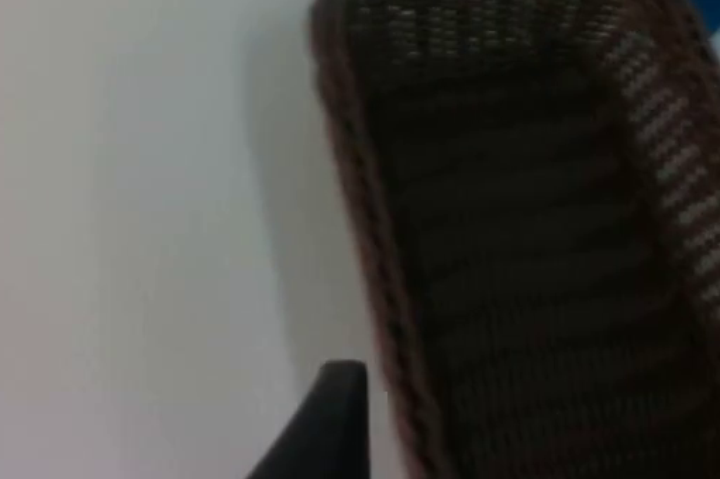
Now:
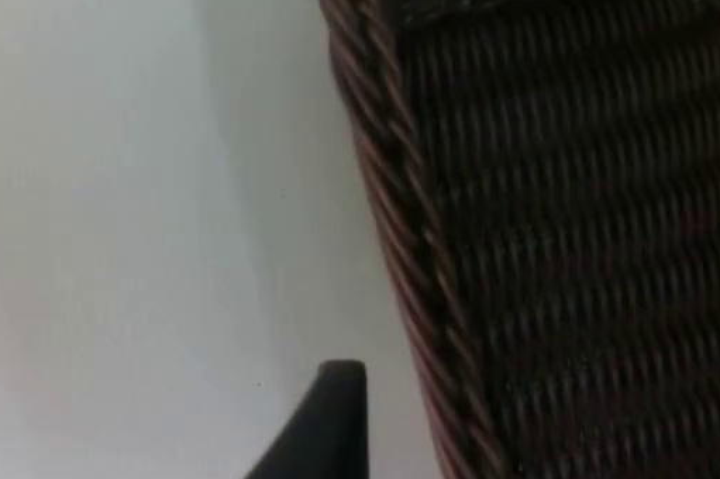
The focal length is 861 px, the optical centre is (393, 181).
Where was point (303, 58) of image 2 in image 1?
[306, 113]
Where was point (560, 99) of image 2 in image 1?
[480, 138]
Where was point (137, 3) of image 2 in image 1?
[200, 78]
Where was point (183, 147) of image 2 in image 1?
[224, 163]
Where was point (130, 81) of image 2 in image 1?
[193, 122]
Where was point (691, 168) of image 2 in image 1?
[576, 186]
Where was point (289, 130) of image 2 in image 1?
[295, 155]
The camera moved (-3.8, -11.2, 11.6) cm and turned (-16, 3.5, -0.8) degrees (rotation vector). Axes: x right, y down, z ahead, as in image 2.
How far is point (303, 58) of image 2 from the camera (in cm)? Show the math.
Same point in image 1: (306, 113)
Lens distortion: small
With the camera's turn undone = (306, 113) rotated by (16, -3.5, 0.8) degrees = (247, -145)
Parallax in y = -145 - 58 = -203 px
Pixels from centre = -145 - 181 = -326 px
Depth = (focal length * move down - pixels from centre * move ahead) / parallax = (861 * (-11.2) - (-326) * 11.6) / (-203) = (-9643.2 - (-3781.6)) / (-203) = -5861.6 / (-203) = 28.9 cm
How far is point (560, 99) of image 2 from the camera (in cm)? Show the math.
Same point in image 1: (480, 138)
Lens distortion: small
With the camera's turn undone = (480, 138) rotated by (16, -3.5, 0.8) degrees = (432, -111)
Parallax in y = -111 - 99 = -210 px
Pixels from centre = -111 - 181 = -292 px
Depth = (focal length * move down - pixels from centre * move ahead) / parallax = (861 * (-11.2) - (-292) * 11.6) / (-210) = (-9643.2 - (-3387.2)) / (-210) = -6256 / (-210) = 29.8 cm
